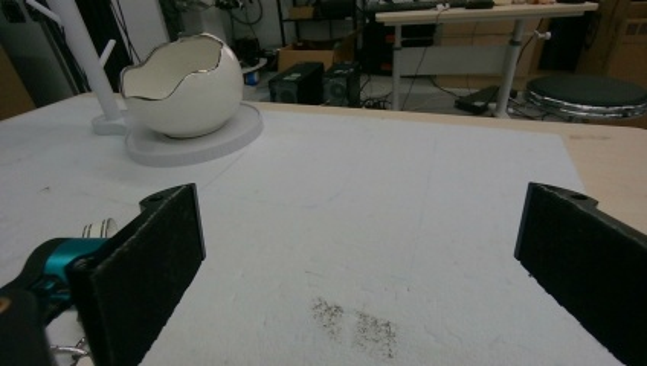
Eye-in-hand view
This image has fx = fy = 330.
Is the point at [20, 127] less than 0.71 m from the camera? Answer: Yes
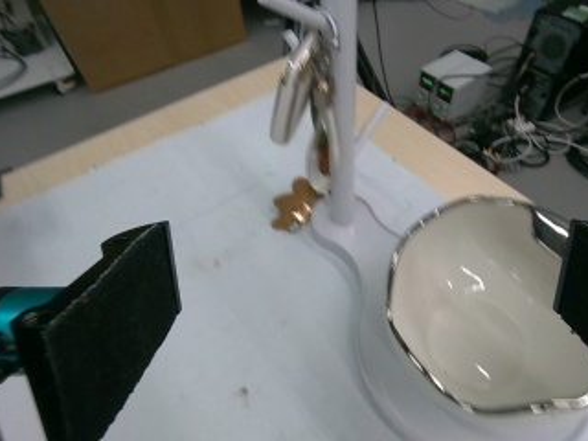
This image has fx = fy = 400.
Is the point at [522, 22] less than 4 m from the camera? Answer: Yes
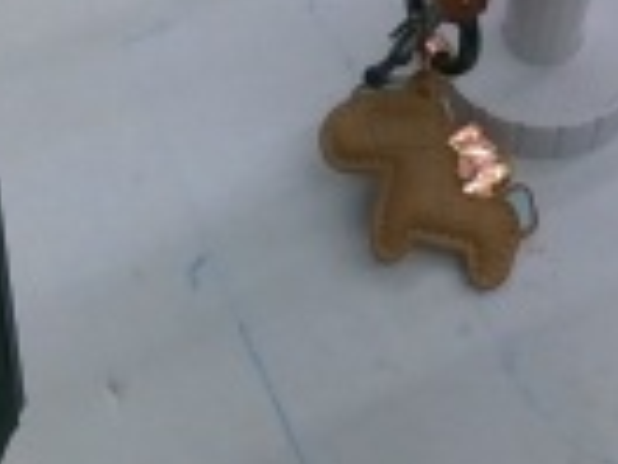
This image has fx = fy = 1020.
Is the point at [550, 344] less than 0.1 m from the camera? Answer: No
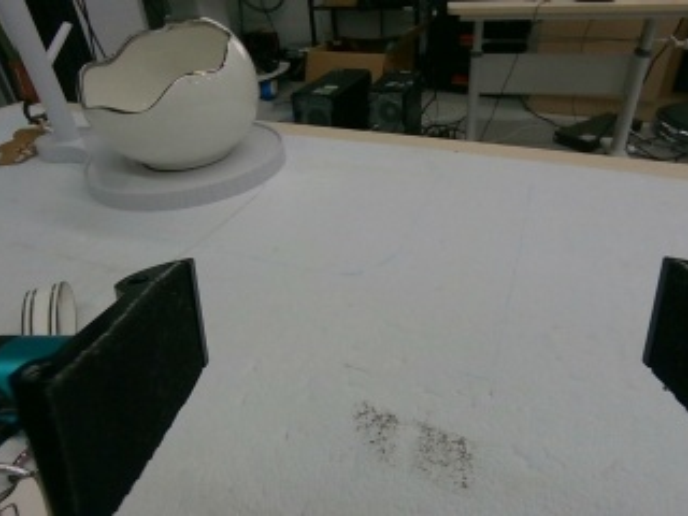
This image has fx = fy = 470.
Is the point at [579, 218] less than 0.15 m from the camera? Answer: No
